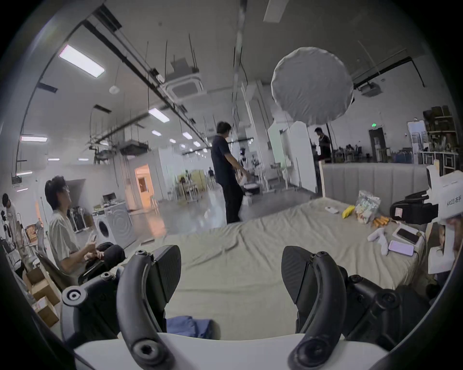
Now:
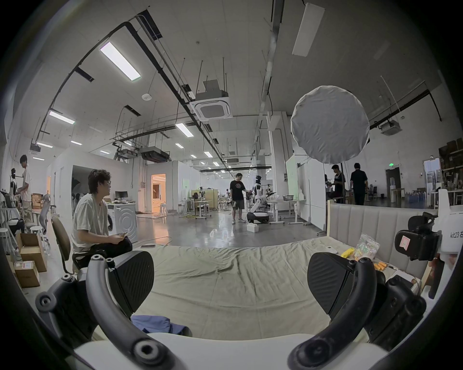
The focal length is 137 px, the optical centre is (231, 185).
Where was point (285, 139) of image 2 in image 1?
[264, 108]
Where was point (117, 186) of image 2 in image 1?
[104, 190]
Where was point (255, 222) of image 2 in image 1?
[246, 194]
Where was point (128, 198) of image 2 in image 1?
[117, 198]
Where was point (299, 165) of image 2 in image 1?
[281, 131]
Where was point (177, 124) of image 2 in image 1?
[150, 111]
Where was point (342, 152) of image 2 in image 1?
[328, 112]
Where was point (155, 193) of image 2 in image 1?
[142, 187]
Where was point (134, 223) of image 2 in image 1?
[129, 223]
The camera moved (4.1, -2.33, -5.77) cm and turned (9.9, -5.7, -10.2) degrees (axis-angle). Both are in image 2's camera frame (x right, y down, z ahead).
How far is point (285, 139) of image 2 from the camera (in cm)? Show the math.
Match in image 1: (264, 108)
Lens distortion: too large to triangulate
Estimated depth ~ 630.7 cm
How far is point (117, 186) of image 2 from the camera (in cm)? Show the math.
Match in image 1: (104, 190)
Lens distortion: too large to triangulate
Estimated depth ~ 578.5 cm
